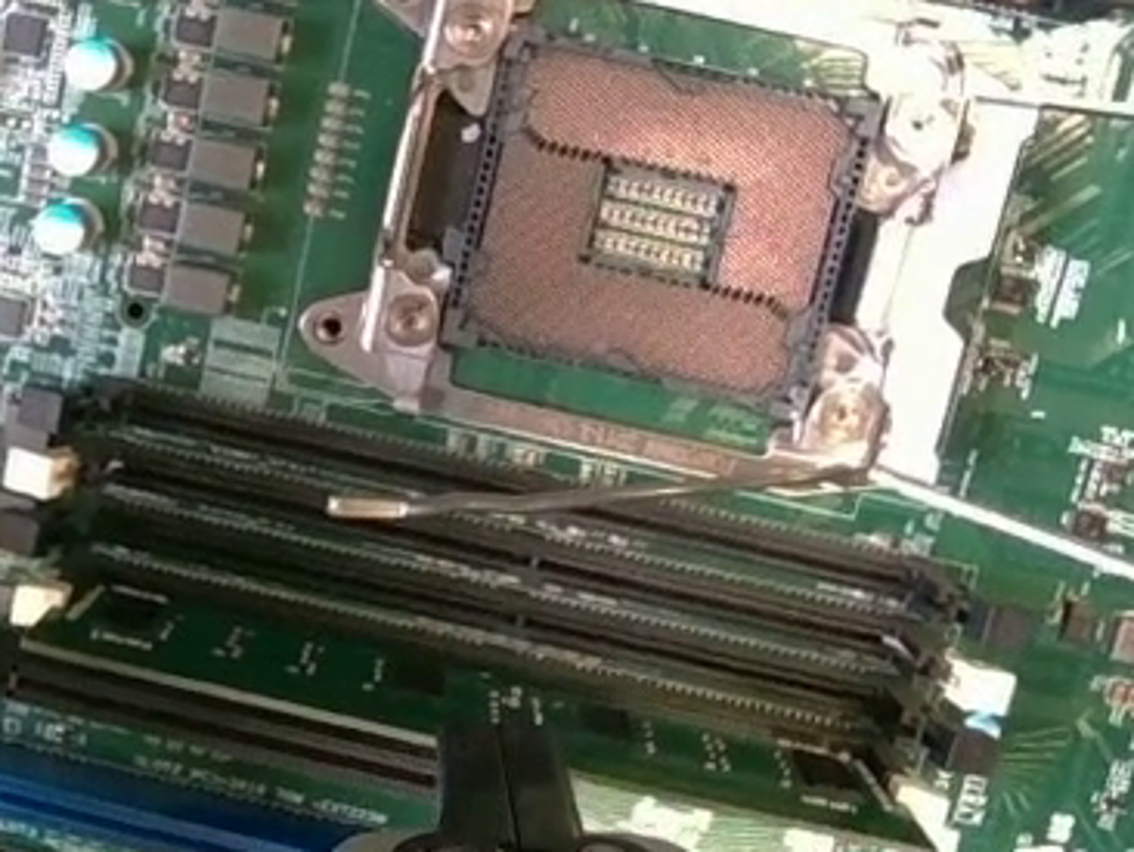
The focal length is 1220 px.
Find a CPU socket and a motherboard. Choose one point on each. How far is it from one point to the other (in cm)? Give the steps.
CPU socket: at (717, 240), depth ≈ 19.5 cm
Motherboard: at (862, 137), depth ≈ 18.9 cm
Offset across the image ≈ 2.7 cm
Depth offset = 19.5 - 18.9 = 0.6 cm
Straight-line distance = √(offset across the image² + depth offset²) = √(2.7² + 0.6²) = 2.8 cm
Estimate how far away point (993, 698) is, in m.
0.182
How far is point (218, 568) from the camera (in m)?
0.202
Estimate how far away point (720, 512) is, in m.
0.200
